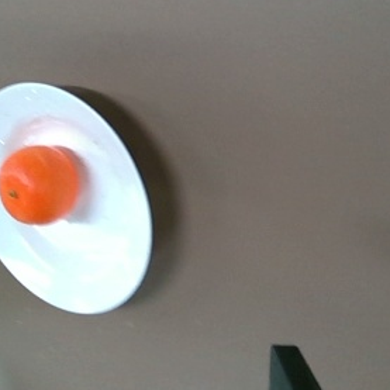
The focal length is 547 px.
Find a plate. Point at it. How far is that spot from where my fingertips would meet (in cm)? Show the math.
Where the fingertips would meet: pixel (114, 357), depth: about 16.4 cm
Plate: pixel (97, 255), depth: about 52.6 cm
Forward = object depth - fingertip depth = 52.6 - 16.4 = 36.2 cm
Right of the fingertips: about -4.0 cm
Down from the fingertips: about 3.4 cm
Straight-line distance = sqrt(forward^2 + right^2 + down^2) = sqrt(36.2^2 + (-4.0)^2 + 3.4^2) = 36.6 cm
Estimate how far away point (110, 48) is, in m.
0.464
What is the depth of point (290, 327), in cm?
44.1
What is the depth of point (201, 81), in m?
0.424
